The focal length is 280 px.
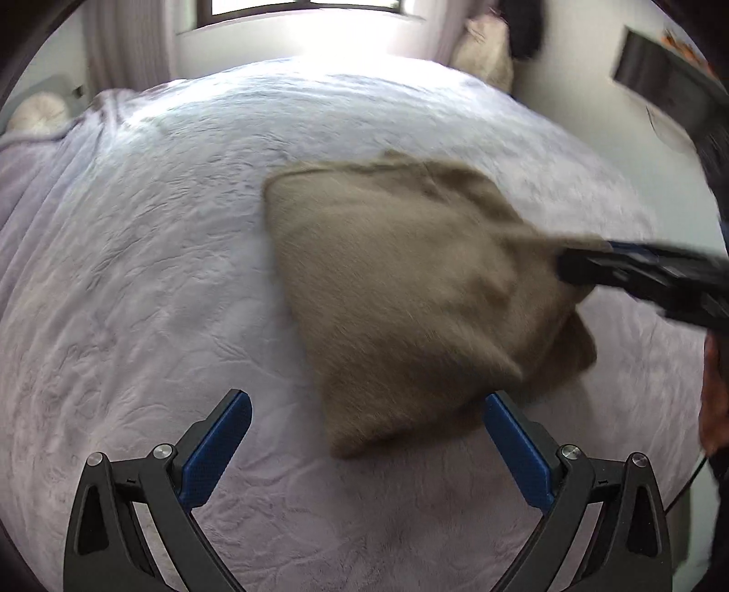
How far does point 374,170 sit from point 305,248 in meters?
0.136

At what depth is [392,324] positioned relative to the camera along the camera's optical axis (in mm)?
127

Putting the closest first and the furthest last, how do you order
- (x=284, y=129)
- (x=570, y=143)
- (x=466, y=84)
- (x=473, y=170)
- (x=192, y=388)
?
(x=192, y=388) → (x=473, y=170) → (x=284, y=129) → (x=570, y=143) → (x=466, y=84)

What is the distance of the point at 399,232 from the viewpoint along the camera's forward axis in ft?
0.583

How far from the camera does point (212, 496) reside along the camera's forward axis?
116 millimetres

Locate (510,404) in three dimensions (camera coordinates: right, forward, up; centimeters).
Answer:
(5.5, 9.3, -3.6)

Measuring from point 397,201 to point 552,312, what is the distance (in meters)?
0.146

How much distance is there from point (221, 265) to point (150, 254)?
0.096m

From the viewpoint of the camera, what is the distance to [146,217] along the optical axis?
0.247 meters

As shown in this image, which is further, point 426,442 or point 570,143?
point 570,143

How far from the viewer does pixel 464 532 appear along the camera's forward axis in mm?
113

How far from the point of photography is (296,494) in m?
0.125

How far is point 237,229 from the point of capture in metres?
0.237

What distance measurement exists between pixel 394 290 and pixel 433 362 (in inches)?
1.63

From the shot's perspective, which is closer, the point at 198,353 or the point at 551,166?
the point at 198,353

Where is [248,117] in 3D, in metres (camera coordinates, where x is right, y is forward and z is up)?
(-0.220, 0.398, 0.360)

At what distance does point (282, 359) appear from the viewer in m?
0.170

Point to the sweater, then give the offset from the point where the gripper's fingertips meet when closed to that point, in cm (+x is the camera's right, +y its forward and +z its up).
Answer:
(400,291), offset (1.7, 0.9, 4.5)

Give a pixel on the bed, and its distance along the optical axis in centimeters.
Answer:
[136,282], 19.9 centimeters
